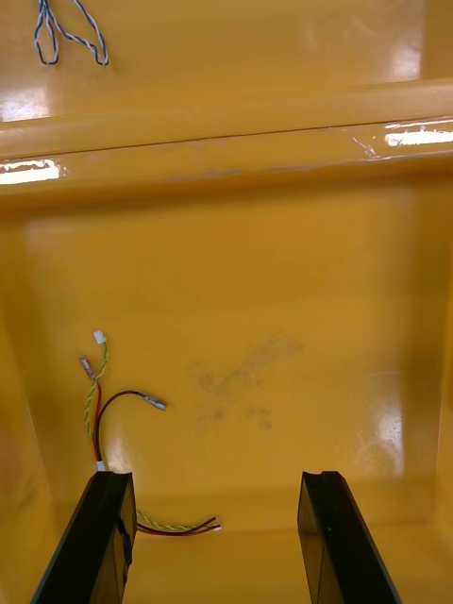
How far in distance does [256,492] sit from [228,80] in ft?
0.942

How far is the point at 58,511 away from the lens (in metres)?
0.293

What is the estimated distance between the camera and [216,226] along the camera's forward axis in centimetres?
23.6

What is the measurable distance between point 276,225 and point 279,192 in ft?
0.065

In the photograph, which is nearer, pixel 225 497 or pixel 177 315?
pixel 177 315

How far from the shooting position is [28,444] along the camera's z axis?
27.2 centimetres

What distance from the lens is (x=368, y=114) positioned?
0.161 m

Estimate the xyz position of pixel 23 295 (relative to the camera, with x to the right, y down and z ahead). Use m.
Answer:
(-0.131, -0.004, 0.248)

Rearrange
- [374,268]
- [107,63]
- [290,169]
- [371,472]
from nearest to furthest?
1. [290,169]
2. [107,63]
3. [374,268]
4. [371,472]

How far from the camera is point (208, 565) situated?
0.279 metres

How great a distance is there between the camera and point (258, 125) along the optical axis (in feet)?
0.534

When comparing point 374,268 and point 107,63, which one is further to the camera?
point 374,268

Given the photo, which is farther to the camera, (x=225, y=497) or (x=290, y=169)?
(x=225, y=497)

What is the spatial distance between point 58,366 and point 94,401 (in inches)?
1.42

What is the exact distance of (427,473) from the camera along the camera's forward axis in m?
0.284

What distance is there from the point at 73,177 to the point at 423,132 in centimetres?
15.8

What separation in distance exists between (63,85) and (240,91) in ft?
0.338

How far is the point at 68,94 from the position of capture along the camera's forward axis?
21.6 cm

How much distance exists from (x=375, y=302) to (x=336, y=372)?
55mm

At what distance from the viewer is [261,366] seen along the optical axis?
26.1cm

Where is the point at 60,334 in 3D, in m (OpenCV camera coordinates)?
(-0.108, 0.023, 0.255)

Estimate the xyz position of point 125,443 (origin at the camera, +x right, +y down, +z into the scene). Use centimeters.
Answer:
(-6.9, 10.5, 27.6)

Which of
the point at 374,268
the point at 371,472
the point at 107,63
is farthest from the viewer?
the point at 371,472
